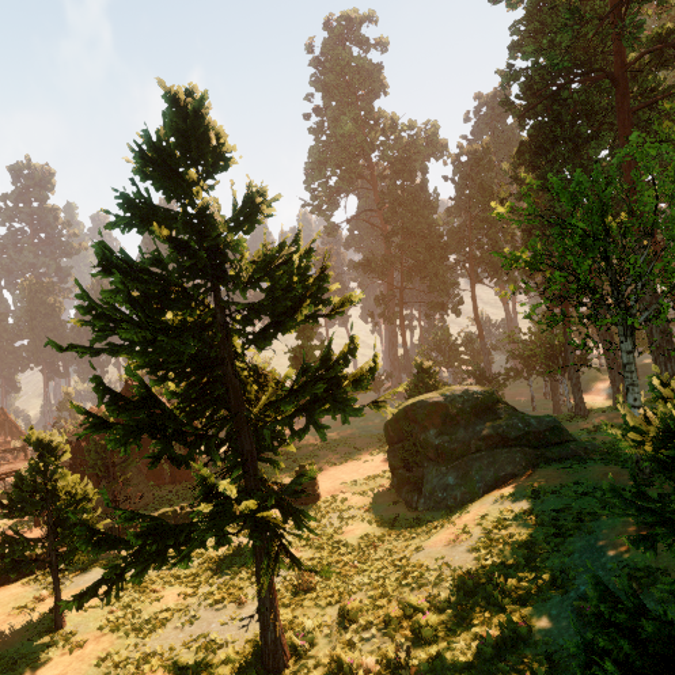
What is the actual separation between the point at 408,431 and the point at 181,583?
37.1ft

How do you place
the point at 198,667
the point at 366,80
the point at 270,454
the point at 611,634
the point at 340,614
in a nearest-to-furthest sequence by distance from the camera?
the point at 611,634, the point at 198,667, the point at 340,614, the point at 270,454, the point at 366,80

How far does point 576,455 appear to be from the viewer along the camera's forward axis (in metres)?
18.7

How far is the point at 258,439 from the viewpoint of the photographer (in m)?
11.5

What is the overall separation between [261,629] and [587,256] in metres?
12.2

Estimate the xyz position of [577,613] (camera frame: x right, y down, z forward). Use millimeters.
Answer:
(5132, 5930, 9625)

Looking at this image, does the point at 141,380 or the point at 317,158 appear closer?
the point at 141,380

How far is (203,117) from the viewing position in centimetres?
972

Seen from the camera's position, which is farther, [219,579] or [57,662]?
[219,579]

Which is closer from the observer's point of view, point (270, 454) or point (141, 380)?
point (141, 380)

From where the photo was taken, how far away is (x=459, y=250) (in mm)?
49653

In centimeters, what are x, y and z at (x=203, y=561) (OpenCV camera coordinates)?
(-543, 900, 1700)

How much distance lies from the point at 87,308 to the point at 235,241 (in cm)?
333

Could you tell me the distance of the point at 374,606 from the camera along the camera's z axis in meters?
12.2

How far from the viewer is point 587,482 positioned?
14939 mm

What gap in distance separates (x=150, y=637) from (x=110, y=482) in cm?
1498

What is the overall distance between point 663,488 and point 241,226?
1423cm

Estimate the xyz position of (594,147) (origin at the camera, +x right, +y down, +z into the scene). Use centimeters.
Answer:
(1686, -1257, 3014)

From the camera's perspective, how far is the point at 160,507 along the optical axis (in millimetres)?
26115

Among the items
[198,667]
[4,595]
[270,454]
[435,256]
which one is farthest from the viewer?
[435,256]

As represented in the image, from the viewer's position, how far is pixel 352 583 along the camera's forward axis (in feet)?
44.5

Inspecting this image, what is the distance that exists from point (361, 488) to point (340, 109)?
175 ft

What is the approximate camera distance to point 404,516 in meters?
18.8
